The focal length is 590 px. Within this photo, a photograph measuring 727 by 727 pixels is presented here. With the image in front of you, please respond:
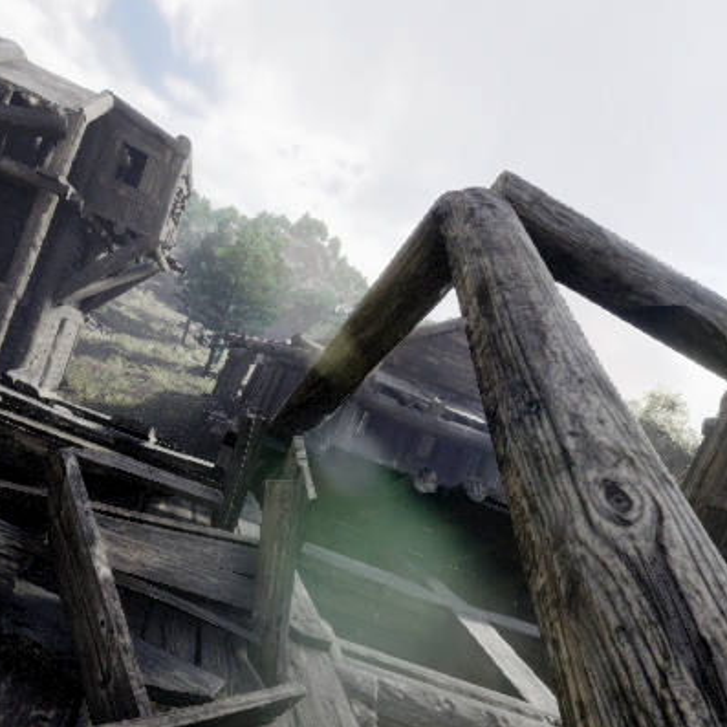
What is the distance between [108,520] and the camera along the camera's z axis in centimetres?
282

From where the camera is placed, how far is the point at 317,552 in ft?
17.9

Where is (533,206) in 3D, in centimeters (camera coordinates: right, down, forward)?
(107, -98, 382)

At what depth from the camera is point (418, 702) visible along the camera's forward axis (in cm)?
335

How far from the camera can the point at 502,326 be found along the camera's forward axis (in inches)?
88.7

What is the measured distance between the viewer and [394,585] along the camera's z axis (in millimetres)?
5493

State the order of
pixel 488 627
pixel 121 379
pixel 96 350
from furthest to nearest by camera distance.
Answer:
pixel 96 350 > pixel 121 379 > pixel 488 627

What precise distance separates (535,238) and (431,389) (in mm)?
14532

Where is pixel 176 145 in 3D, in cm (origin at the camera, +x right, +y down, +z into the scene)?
(-523, -602, 1642)

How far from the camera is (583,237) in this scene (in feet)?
12.7

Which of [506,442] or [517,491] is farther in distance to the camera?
[506,442]

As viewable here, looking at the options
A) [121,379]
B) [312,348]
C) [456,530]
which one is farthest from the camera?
[121,379]

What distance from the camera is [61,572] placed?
6.55 feet

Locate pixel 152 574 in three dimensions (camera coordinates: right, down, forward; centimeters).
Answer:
(-96, 96, 257)

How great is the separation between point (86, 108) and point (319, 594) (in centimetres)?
1332

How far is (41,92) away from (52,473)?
14.3m

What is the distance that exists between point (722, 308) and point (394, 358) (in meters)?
14.3

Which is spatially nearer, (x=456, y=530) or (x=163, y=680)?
(x=163, y=680)

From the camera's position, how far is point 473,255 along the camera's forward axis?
2928 mm

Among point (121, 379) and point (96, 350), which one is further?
point (96, 350)

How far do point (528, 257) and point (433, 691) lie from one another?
2.60 m

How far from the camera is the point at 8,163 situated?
43.1ft

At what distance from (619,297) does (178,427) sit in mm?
20345
